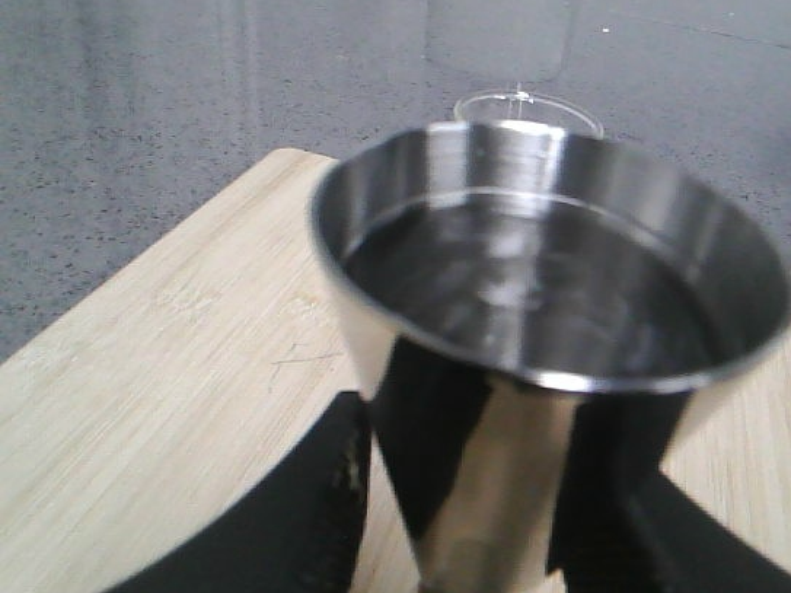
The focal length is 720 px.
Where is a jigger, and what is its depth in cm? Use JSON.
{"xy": [548, 293], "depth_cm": 9.8}
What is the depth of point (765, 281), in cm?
7.8
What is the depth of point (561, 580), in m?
0.098
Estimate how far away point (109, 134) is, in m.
0.357
